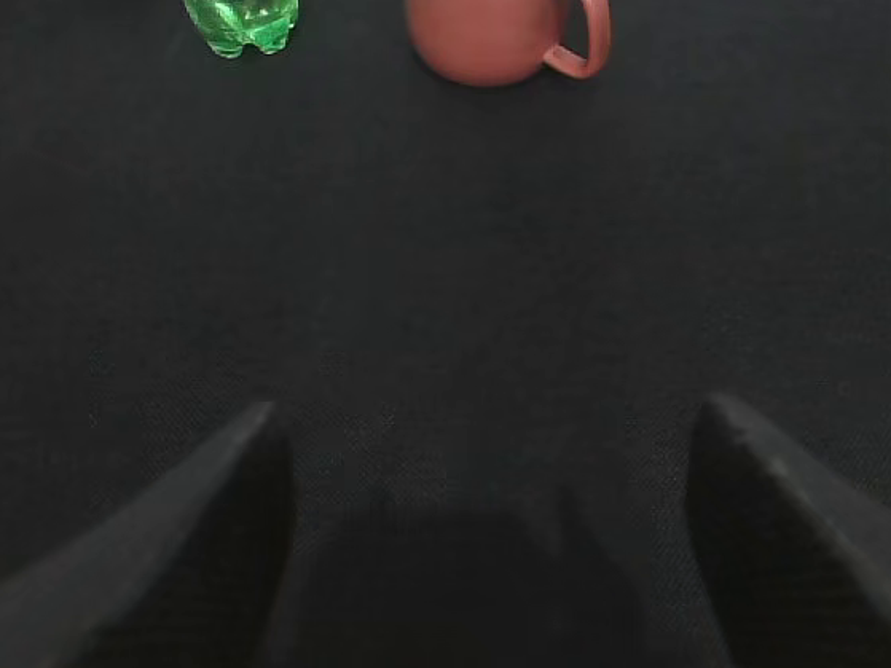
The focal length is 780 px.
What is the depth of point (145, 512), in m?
0.085
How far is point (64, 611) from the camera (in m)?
0.067
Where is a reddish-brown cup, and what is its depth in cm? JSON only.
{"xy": [485, 2], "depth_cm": 29.5}
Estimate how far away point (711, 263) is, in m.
0.266
